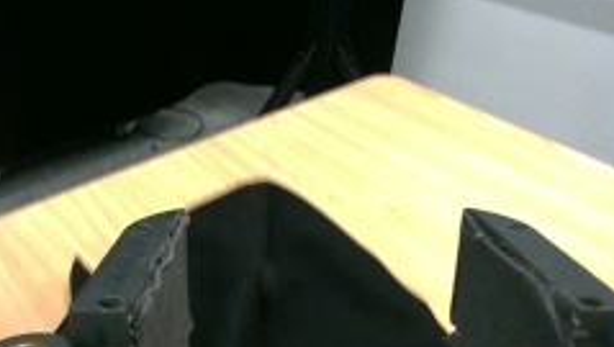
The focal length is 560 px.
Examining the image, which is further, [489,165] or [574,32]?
[574,32]

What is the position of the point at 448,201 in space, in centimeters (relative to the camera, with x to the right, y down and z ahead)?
(10.2, 2.1, 41.0)

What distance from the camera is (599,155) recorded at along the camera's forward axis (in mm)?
1378

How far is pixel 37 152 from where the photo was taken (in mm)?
1316

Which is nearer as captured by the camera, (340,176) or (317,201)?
(317,201)

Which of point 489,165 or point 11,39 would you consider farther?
point 11,39

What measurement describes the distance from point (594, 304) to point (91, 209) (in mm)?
364

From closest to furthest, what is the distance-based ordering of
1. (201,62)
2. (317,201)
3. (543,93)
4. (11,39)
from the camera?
(317,201), (11,39), (543,93), (201,62)

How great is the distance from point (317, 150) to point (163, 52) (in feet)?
3.489

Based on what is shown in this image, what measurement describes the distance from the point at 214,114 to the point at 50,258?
1353 millimetres

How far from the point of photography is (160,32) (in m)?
1.392

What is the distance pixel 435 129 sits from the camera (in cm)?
50.4

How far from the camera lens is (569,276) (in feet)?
0.254

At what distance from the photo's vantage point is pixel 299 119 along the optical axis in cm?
50.8

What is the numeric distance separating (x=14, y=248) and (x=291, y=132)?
0.788ft

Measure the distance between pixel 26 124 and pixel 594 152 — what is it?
1.341 m

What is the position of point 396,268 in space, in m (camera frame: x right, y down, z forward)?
(0.055, 0.059, 0.346)

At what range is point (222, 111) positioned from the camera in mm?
1679

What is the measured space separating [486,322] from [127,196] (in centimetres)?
34.7

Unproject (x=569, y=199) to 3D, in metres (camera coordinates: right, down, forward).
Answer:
(0.193, 0.020, 0.423)

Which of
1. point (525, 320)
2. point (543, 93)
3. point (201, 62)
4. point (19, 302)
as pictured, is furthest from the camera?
point (201, 62)

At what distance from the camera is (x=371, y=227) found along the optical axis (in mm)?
380

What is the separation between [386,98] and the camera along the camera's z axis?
1.814 feet
